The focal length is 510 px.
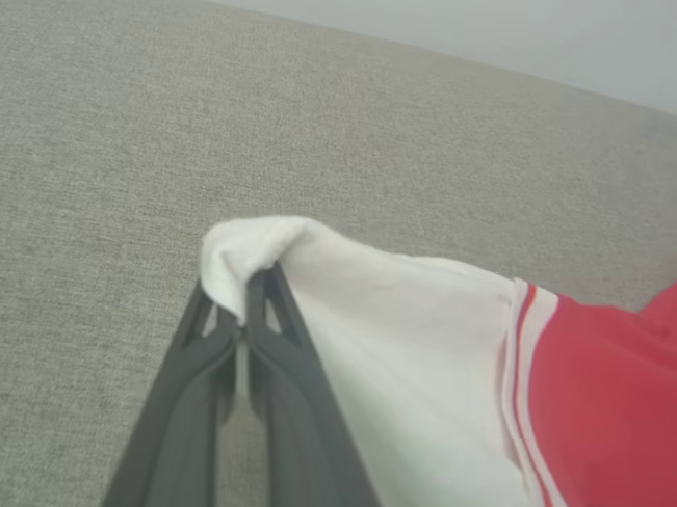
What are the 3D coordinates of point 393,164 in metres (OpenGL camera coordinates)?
(0.031, 0.052, -0.299)

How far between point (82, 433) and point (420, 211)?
0.624 feet

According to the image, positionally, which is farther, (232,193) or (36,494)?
(232,193)

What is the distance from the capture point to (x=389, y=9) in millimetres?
608

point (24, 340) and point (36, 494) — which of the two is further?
point (24, 340)

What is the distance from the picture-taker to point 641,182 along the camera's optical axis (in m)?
0.376

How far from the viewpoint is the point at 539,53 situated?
0.668 m

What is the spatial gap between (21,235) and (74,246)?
2.2cm

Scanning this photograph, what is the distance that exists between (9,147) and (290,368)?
215 mm

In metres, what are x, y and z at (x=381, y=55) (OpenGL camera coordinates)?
(0.035, 0.164, -0.423)

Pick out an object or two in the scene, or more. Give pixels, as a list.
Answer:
- sleeve (409,362)

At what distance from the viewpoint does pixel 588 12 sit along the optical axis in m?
0.638

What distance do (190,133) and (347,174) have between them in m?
0.088

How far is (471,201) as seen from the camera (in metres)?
0.296

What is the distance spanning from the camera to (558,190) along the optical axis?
33.3 centimetres

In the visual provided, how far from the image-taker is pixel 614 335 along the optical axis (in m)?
0.246

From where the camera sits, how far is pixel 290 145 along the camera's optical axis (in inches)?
11.08

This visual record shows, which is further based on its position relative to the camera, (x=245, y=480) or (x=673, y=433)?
(x=673, y=433)
